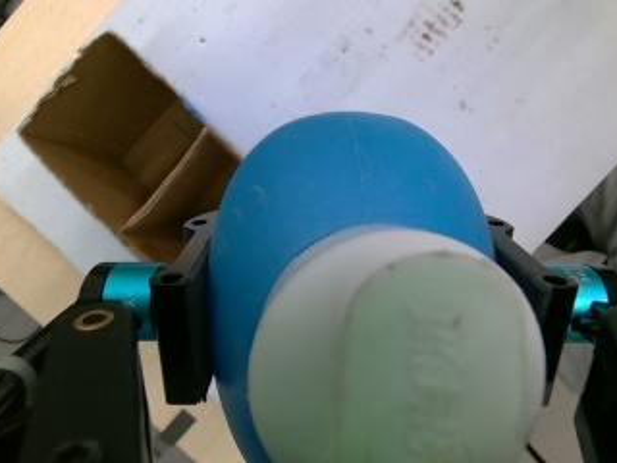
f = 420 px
the surface at (596, 64)/the white cap seen at (394, 352) farther from lens ... the surface at (596, 64)
the surface at (14, 319)/the surface at (481, 190) farther from lens ... the surface at (14, 319)
the surface at (116, 159) camera distance ... 42.5 centimetres
the surface at (16, 230) depth value ... 46.8 centimetres
distance from camera to the surface at (286, 118) ... 44.2 centimetres
